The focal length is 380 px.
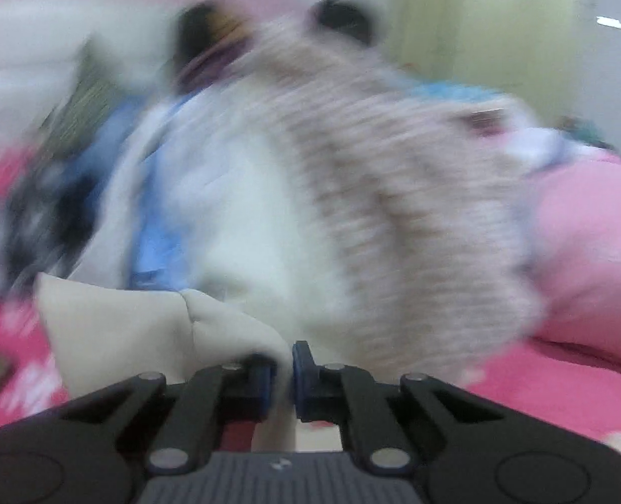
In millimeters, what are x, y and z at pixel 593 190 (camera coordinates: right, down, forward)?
(379, -85, 395)

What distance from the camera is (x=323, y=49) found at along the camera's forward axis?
339 mm

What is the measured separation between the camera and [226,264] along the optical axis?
0.779ft

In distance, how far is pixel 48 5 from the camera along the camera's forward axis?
0.65 meters

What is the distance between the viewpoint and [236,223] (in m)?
0.25

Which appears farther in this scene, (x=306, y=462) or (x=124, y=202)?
(x=124, y=202)

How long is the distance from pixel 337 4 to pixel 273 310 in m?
1.34

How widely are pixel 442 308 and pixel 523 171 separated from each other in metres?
0.32

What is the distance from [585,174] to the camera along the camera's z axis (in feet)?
1.34

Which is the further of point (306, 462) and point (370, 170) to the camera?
point (370, 170)

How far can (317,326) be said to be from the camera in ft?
0.83

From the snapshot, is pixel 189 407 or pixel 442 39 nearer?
pixel 189 407

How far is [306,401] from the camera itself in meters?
0.09

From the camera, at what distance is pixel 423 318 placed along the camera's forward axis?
0.771 feet

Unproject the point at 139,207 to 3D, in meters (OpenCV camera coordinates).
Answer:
(-0.139, -0.037, 0.286)

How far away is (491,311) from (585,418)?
0.875 feet

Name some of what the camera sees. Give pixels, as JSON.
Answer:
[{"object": "pink pillow", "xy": [603, 260]}]
